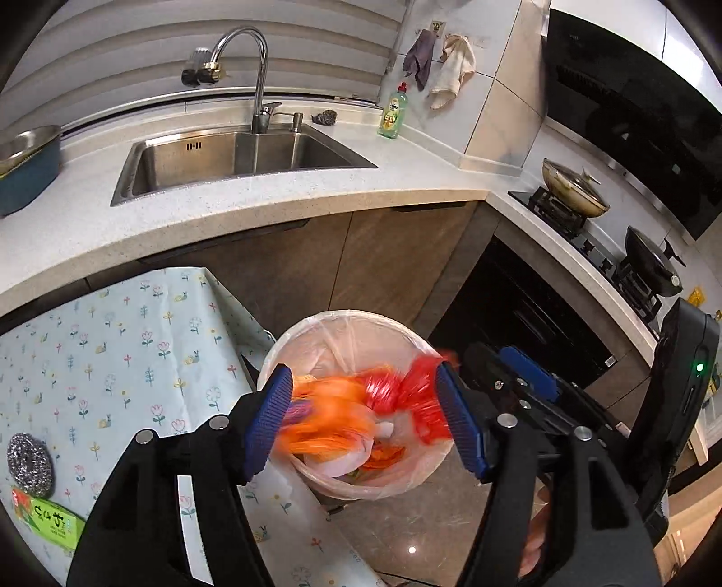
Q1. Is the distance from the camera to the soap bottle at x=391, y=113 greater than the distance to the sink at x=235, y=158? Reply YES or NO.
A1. YES

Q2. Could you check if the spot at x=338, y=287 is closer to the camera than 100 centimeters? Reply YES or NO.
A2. YES

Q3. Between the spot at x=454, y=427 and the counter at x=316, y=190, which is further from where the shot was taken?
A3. the counter at x=316, y=190

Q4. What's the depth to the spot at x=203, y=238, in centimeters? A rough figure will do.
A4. ~35 centimeters

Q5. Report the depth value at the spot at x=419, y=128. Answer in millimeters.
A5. ~892 millimeters

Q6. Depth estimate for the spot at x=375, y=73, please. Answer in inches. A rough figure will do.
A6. ~34 inches

